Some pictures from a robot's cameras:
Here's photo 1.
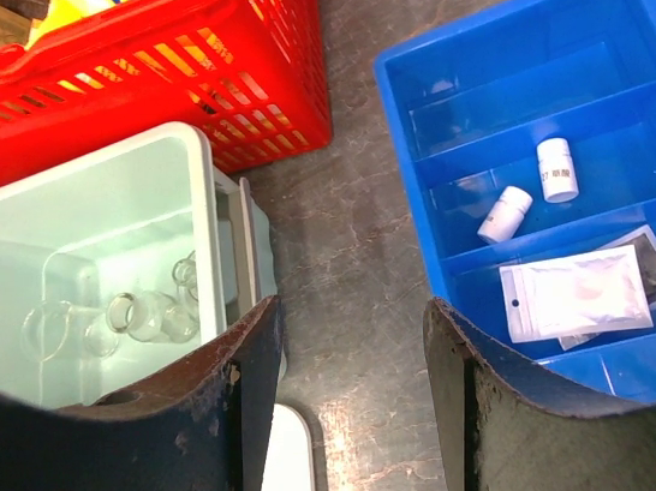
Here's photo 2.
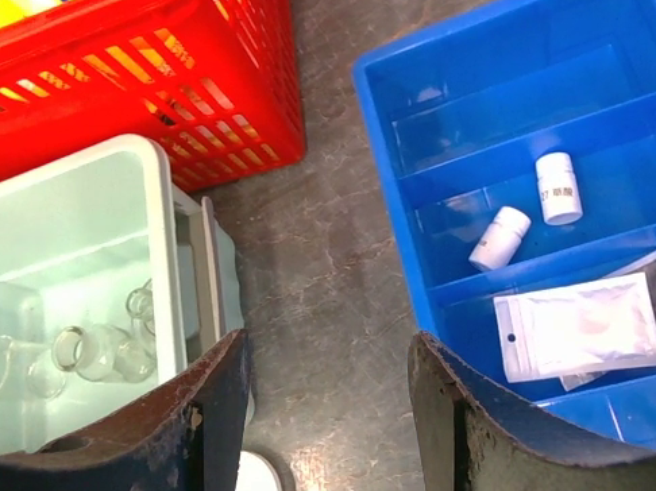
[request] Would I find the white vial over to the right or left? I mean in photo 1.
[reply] right
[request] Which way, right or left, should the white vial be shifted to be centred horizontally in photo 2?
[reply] left
